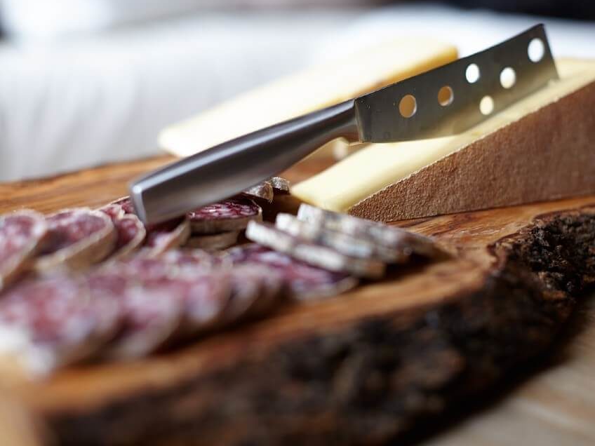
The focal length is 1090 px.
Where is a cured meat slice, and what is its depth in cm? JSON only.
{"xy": [313, 251], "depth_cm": 41.8}
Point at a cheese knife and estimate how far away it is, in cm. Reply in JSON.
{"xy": [354, 122], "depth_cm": 50.2}
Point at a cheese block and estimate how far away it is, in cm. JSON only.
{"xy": [508, 151], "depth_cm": 54.6}
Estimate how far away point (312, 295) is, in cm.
41.2
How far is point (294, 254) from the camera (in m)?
0.427
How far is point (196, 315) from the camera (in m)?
0.380
